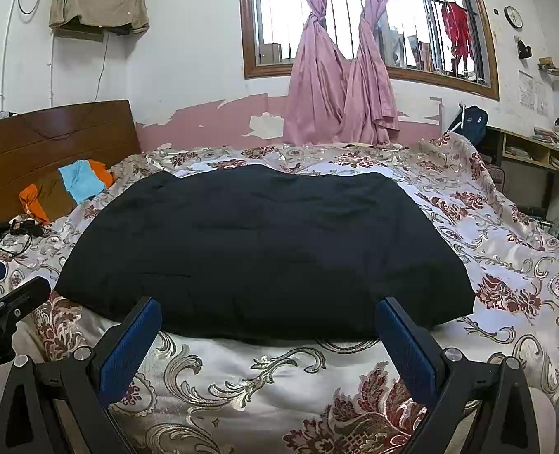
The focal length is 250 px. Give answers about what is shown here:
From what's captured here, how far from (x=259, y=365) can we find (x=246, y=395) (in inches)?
1.46

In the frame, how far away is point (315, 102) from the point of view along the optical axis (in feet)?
4.333

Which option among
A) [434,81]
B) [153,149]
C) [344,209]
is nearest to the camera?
[344,209]

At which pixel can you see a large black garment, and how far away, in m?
[264, 250], 0.235 m

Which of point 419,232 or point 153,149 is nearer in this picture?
point 419,232

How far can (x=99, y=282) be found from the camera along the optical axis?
253mm

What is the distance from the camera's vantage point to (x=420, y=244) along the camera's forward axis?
218 mm

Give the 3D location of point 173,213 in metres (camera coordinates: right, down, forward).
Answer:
(-0.138, -0.017, 0.306)

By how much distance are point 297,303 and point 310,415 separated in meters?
0.115

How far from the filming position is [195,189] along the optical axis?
352 mm

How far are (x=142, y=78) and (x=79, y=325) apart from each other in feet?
5.930

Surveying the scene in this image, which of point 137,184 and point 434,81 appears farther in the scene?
point 434,81

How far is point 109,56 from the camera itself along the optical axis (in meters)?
1.134

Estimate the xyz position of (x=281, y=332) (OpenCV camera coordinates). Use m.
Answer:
(0.003, 0.096, 0.215)

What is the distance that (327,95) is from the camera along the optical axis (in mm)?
1296

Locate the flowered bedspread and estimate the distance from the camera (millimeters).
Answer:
(260,386), 217 millimeters

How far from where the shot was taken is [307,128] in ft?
4.646

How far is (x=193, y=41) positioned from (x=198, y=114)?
0.546m

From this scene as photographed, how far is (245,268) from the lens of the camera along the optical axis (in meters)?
0.226
